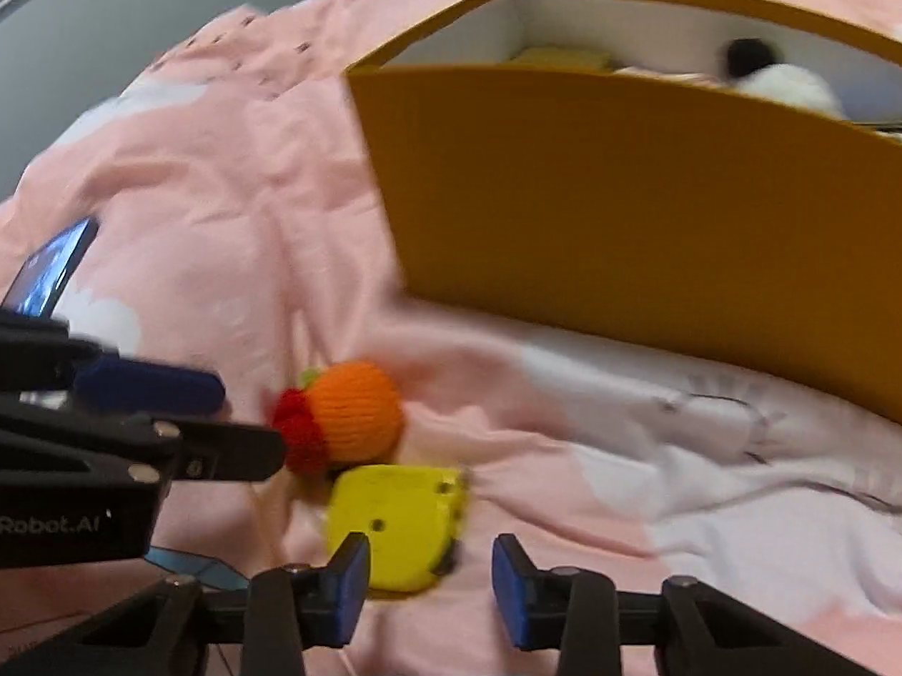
Query: Please work out how wide the orange crochet ball at pixel 356,406 is.
a: 18 mm
b: 36 mm
c: 74 mm
d: 9 mm
Result: b
Query: From the camera's point of view, which is nearer: the orange box or the yellow toy at pixel 407,509?
a: the orange box
b: the yellow toy
Result: a
